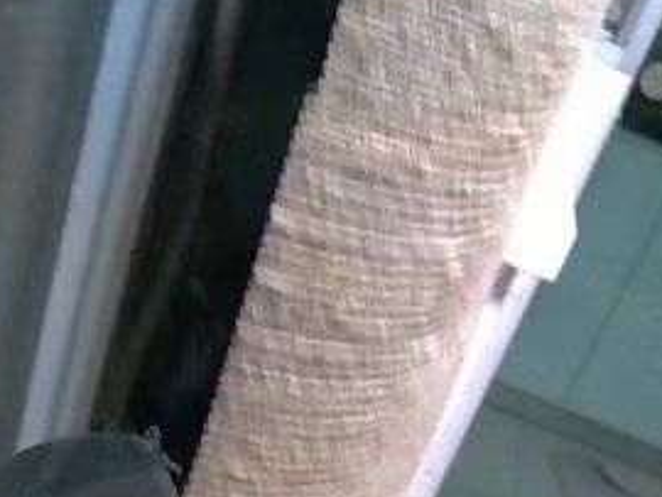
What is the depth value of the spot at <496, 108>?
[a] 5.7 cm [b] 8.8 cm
b
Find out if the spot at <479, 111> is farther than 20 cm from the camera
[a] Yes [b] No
b
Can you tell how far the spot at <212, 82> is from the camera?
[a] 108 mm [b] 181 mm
a
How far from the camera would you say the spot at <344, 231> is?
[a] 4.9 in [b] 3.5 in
b
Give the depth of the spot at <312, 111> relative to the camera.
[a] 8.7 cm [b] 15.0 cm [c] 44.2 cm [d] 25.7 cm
a
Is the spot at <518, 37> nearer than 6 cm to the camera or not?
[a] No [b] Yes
a
